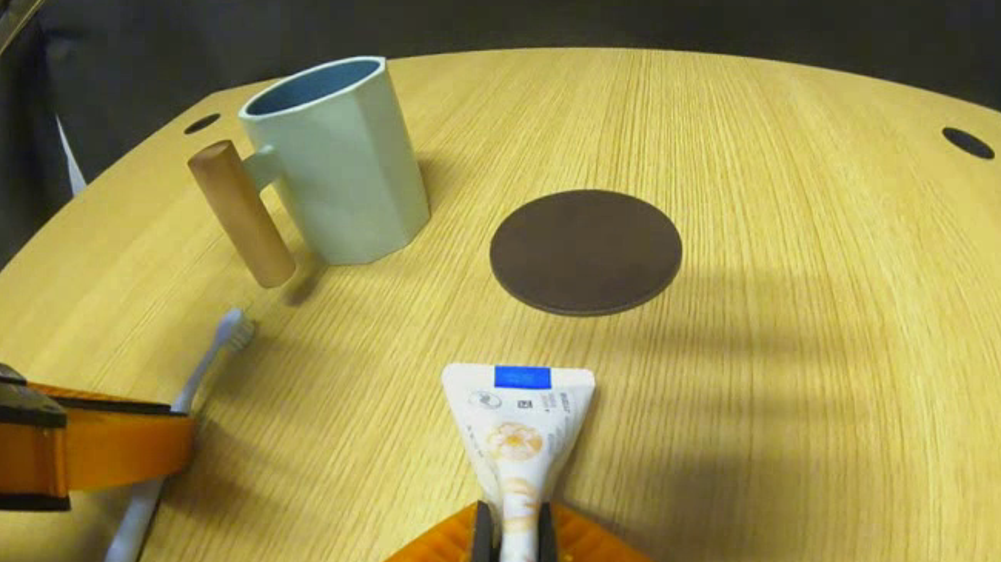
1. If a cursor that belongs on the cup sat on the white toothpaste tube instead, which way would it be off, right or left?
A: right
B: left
A: right
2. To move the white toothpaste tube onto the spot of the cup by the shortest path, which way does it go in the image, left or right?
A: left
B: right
A: left
